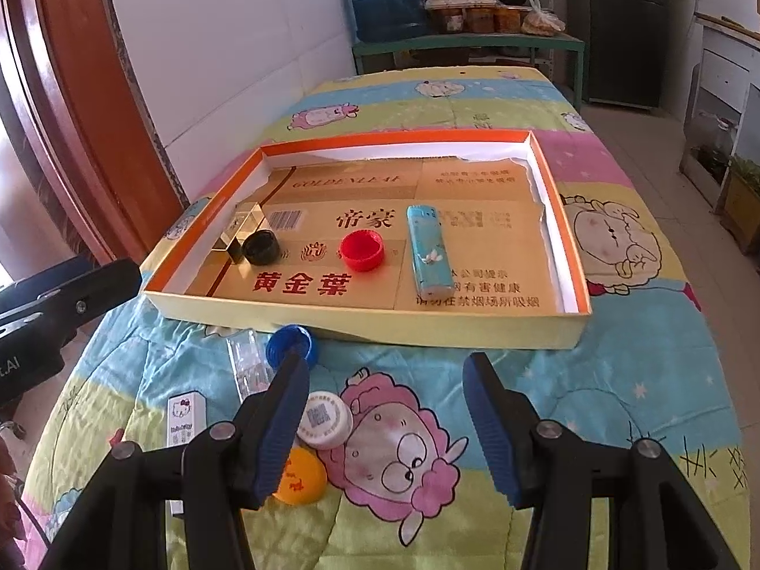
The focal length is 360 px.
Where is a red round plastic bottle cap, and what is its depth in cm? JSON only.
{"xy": [361, 249], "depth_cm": 25.9}
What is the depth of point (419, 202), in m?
0.292
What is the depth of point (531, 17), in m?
0.935
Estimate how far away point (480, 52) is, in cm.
167.5
